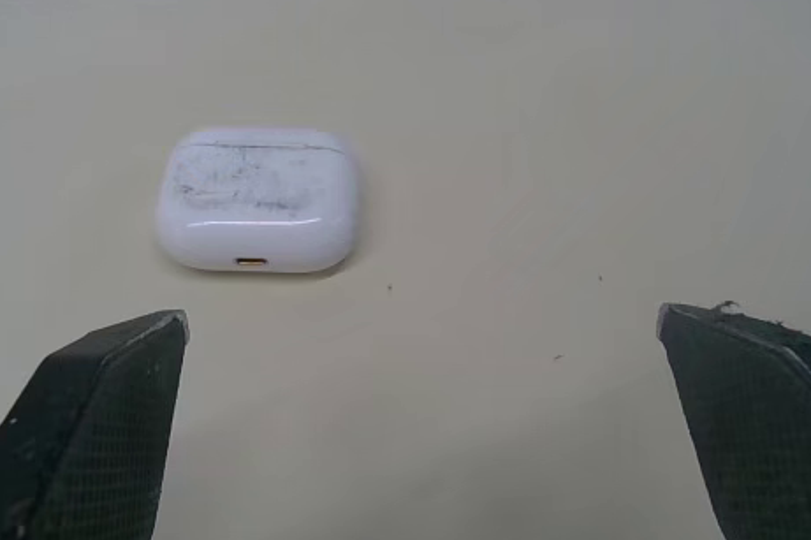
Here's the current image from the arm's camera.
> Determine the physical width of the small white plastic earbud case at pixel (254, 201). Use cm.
The true width of the small white plastic earbud case at pixel (254, 201) is 4.7 centimeters.
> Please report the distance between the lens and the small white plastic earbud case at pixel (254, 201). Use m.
Relative to the camera, the small white plastic earbud case at pixel (254, 201) sits at a depth of 0.162 meters.
